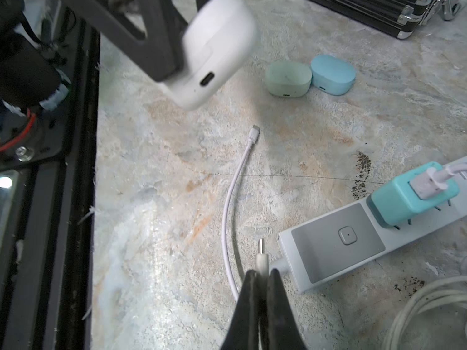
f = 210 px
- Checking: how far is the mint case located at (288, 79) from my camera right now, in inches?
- 10.3 inches
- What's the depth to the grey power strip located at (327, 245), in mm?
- 168 millimeters
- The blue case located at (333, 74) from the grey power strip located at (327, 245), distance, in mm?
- 196 millimeters
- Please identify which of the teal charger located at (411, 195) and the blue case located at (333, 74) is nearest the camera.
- the teal charger
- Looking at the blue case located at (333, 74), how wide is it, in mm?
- 56 millimeters
